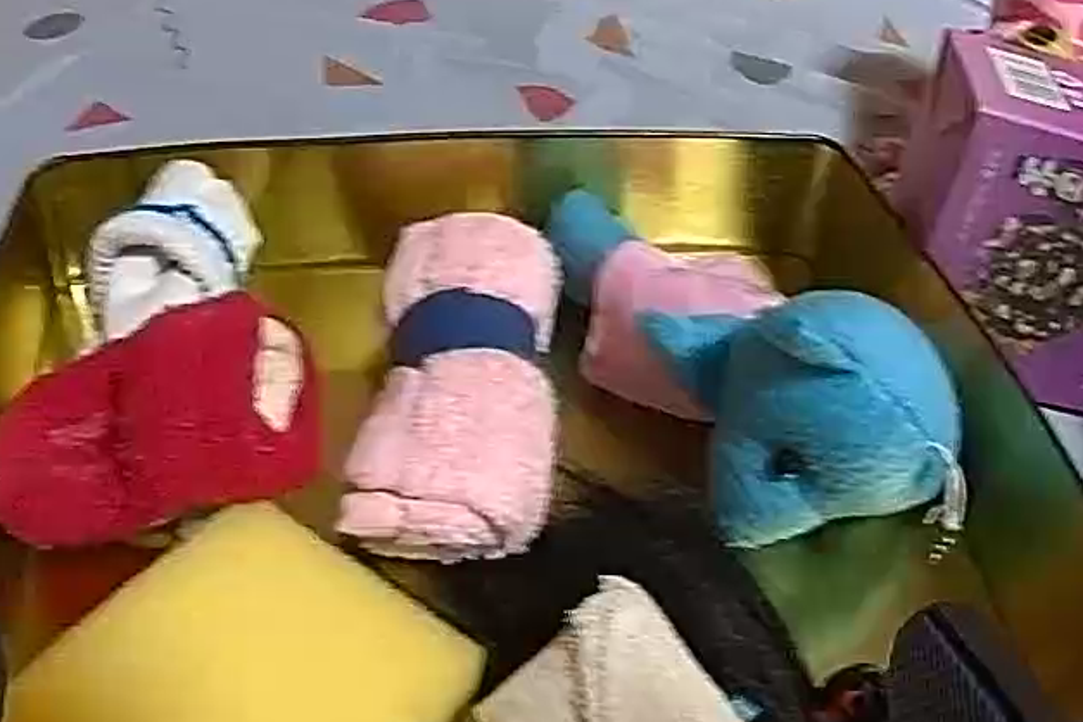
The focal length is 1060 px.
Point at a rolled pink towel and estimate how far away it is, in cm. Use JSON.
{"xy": [465, 401], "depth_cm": 25.7}
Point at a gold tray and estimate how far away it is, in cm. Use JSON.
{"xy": [456, 145], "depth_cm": 34.2}
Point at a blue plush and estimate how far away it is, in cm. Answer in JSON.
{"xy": [819, 418], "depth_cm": 24.6}
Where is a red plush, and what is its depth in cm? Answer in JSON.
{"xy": [154, 418], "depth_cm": 23.2}
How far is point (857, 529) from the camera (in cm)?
27.9
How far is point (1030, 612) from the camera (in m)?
0.24
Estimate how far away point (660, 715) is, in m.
0.19
